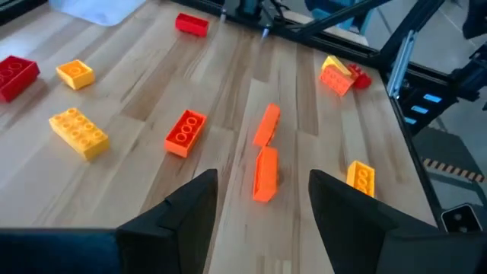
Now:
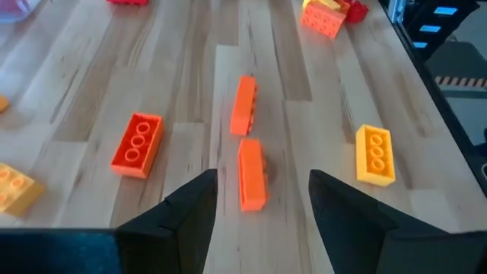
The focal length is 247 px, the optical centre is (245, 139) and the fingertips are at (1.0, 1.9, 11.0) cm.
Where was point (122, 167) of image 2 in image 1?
[172, 143]
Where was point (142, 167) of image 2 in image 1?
[187, 147]
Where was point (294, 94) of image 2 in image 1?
[305, 128]
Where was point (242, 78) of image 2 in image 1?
[270, 104]
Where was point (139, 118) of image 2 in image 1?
[190, 113]
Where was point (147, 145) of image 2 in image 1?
[192, 133]
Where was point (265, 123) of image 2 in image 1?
[280, 142]
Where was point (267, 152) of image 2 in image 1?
[278, 163]
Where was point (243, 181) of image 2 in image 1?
[258, 177]
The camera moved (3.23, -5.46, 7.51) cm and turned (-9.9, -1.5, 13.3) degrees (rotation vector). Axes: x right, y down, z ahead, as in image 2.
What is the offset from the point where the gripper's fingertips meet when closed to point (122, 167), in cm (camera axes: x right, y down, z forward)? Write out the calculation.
Same point in image 1: (172, 143)
Lens distortion: small
With the camera's turn undone = (172, 143) rotated by (9.9, 1.5, -13.3) degrees = (176, 117)
Disparity in x = 176 - 122 = 54 px
Pixels from centre = 176 - 245 = -69 px
Depth = (focal length × move right - pixels from centre × move ahead) / disparity = (247 × 3.23 - (-69) × 7.51) / 54 = (797.81 - (-518.19)) / 54 = 1316 / 54 = 24.4 cm
Right of the camera ≈ -12.3 cm
Down from the camera ≈ 2.8 cm
From the fingertips = (right, down, depth) - fingertips = (-12.3, 2.8, 24.4) - (1.0, 1.9, 11.0) = (-13.3, 0.9, 13.4) cm
Between the fingers? no
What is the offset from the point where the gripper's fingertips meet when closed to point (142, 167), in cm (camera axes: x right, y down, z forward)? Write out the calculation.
Same point in image 1: (187, 147)
Lens distortion: small
With the camera's turn undone = (187, 147) rotated by (9.9, 1.5, -13.3) degrees = (192, 117)
Disparity in x = 192 - 142 = 50 px
Pixels from centre = 192 - 245 = -53 px
Depth = (focal length × move right - pixels from centre × move ahead) / disparity = (247 × 3.23 - (-53) × 7.51) / 50 = (797.81 - (-398.03)) / 50 = 1195.84 / 50 = 23.9 cm
Right of the camera = (x - centre x) × depth / focal length = (142 - 245) × 23.9 / 247 = -10.0 cm
Down from the camera = (y - centre y) × depth / focal length = (167 - 139) × 23.9 / 247 = 2.7 cm
From the fingertips = (right, down, depth) - fingertips = (-10.0, 2.7, 23.9) - (1.0, 1.9, 11.0) = (-11.0, 0.8, 12.9) cm
Between the fingers? no
